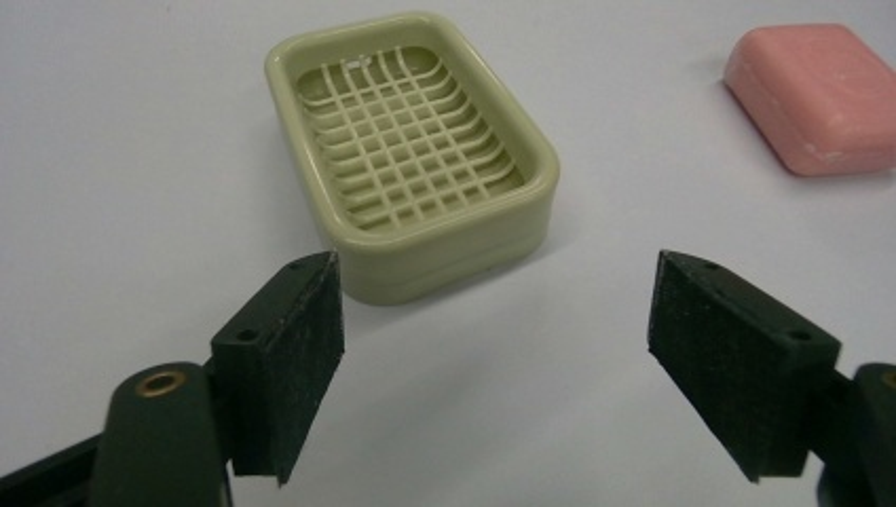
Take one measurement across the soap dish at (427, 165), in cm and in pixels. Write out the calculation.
True size ~ 8.5 cm
Opposite edges: (303, 186), (518, 105)
Apparent size = sqrt((518 - 303)**2 + (186 - 105)**2) = 230 px
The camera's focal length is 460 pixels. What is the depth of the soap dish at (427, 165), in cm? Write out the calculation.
Depth = focal length * true size / apparent size = 460 * 8.5 / 230 = 17.0 cm
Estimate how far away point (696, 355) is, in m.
0.084
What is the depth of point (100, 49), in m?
0.241
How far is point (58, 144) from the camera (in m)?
0.202
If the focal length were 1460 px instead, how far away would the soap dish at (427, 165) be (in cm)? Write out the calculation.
Depth = focal length * true size / apparent size = 1460 * 8.5 / 230 = 54.0 cm
